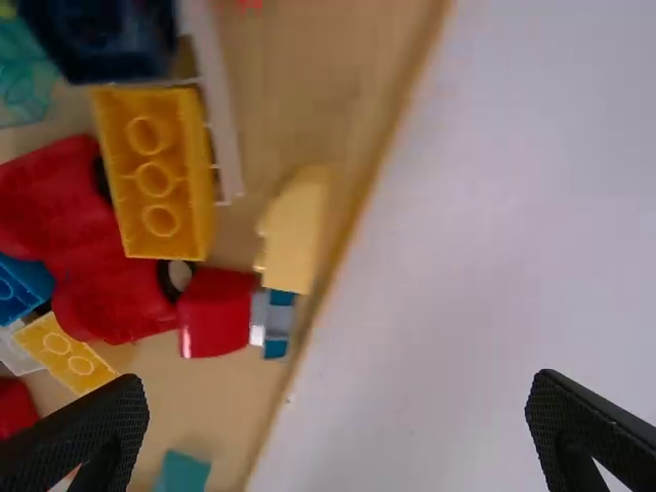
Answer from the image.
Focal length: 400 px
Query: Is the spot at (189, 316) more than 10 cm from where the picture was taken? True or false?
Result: True.
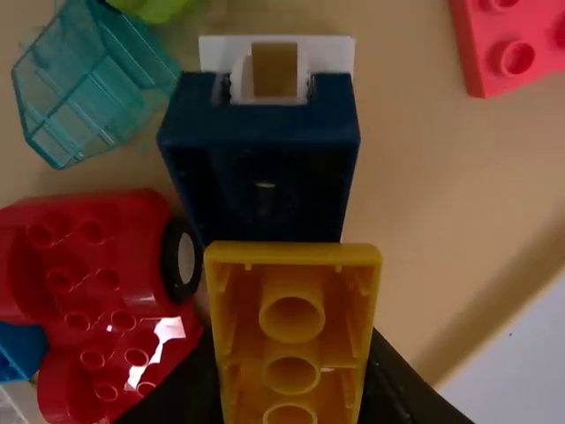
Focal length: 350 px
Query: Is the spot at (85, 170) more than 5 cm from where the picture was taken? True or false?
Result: True.
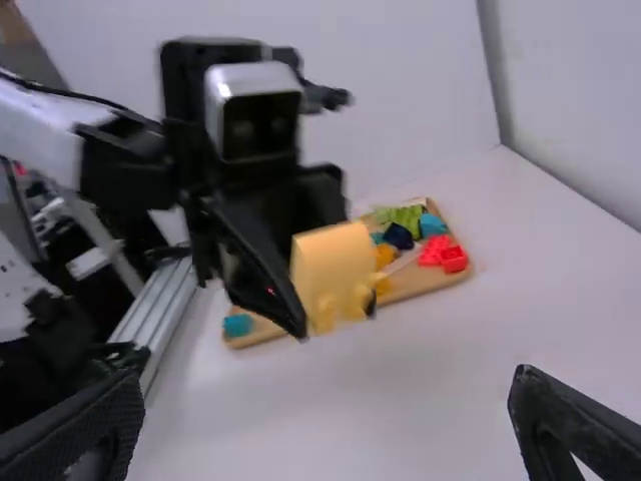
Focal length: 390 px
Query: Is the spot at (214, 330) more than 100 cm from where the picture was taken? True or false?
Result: False.
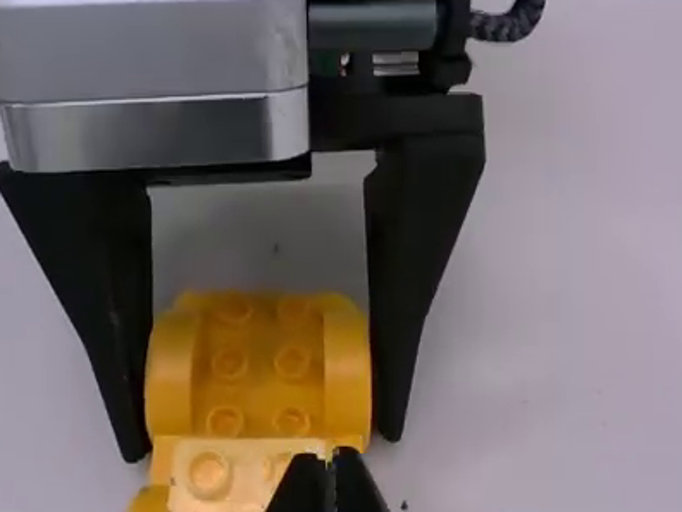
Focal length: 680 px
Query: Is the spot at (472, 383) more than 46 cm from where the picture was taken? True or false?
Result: False.
